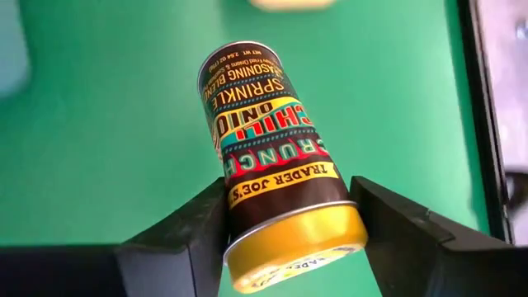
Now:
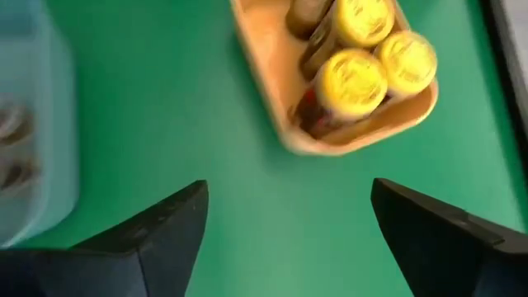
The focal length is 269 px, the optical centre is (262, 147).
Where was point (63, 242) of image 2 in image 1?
[21, 118]
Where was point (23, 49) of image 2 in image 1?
out of view
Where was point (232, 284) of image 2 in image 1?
[208, 159]
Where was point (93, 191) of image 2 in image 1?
[48, 66]
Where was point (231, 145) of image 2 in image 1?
[198, 24]
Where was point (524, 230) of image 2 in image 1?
[460, 115]
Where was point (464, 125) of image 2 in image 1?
[419, 21]
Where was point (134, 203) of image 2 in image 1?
[97, 79]
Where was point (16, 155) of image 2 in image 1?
out of view
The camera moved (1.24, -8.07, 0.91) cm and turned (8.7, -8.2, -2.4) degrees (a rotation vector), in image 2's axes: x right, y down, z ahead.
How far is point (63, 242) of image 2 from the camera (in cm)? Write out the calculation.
In image 1: (21, 118)
Lens distortion: small
With the camera's turn undone = (21, 118) rotated by (-8.7, 8.2, 2.4) degrees = (85, 152)
Disparity in y = 152 - 242 = -90 px
Pixels from centre = 152 - 147 = 5 px
Depth = (focal length × move down - pixels from centre × move ahead) / disparity = (269 × (-8.07) - 5 × 0.91) / (-90) = (-2170.83 - 4.55) / (-90) = -2175.38 / (-90) = 24.2 cm
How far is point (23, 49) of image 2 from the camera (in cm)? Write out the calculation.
In image 1: out of view, so can't triangulate
Depth by eye ≈ 26.0 cm
